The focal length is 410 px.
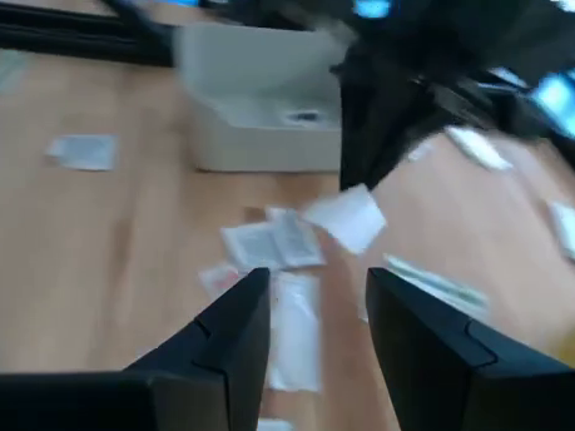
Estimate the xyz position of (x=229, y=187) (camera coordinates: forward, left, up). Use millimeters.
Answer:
(371, 53, 26)

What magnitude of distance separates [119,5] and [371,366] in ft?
1.445

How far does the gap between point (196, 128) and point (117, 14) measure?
0.215 m

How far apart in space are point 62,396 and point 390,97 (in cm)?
21.9

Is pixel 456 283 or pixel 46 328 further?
pixel 456 283

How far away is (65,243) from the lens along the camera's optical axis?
0.983 ft

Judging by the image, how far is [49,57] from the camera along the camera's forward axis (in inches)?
17.73

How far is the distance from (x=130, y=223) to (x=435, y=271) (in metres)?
0.258

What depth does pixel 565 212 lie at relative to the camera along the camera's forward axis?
43.8cm

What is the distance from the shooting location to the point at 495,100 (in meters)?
0.239

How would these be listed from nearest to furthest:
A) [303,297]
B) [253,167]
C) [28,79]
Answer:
[303,297] → [253,167] → [28,79]

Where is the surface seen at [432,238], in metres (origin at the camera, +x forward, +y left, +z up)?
(0.377, -0.135, -0.021)

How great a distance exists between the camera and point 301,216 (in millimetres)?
363

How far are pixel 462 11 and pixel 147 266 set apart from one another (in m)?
0.256

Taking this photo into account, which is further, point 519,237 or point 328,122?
point 328,122

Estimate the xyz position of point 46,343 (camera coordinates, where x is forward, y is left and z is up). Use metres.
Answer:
(0.251, 0.150, -0.080)

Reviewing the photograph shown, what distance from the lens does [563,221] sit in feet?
1.399

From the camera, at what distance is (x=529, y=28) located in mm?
168

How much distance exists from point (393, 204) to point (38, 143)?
33.6 centimetres

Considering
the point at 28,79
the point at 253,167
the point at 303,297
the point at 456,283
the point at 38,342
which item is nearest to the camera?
the point at 38,342

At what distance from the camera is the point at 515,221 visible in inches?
16.41

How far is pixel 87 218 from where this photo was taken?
31.8 centimetres

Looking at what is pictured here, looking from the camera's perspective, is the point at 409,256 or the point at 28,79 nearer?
the point at 409,256
